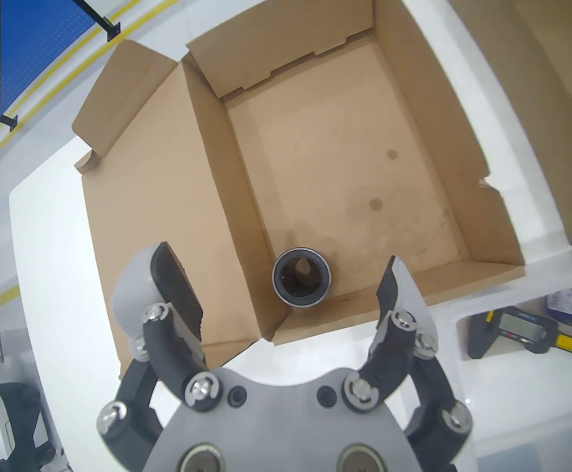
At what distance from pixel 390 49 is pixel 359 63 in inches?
1.37

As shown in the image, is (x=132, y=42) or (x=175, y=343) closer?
(x=175, y=343)

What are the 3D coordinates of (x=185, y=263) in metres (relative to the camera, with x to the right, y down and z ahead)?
(-0.105, 0.020, 0.233)

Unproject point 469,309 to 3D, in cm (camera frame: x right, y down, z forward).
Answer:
(19.2, 6.6, 20.8)

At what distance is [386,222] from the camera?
0.752ft

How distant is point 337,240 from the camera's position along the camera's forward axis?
0.240m

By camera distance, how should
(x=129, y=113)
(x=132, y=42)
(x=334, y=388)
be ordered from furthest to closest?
(x=129, y=113), (x=132, y=42), (x=334, y=388)

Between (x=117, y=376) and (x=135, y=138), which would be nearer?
(x=135, y=138)

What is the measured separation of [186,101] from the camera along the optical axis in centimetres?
22.0

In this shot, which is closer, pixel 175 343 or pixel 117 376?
pixel 175 343

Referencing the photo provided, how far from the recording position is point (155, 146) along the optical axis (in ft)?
0.817

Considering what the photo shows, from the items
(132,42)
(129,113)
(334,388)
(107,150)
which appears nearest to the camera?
(334,388)

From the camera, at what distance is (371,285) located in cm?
23.0

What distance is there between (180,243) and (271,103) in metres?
0.205

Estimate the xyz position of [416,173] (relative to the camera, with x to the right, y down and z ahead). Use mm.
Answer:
(144, -76, 223)

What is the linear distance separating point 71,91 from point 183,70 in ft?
7.465

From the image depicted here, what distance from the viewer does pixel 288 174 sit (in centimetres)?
25.6

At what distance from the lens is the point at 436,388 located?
69 mm

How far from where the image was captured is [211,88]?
0.854ft

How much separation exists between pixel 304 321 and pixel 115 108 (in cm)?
34.2

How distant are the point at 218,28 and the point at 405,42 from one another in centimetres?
18.6

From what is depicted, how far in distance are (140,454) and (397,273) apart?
121 mm

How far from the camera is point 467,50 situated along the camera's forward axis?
212 millimetres
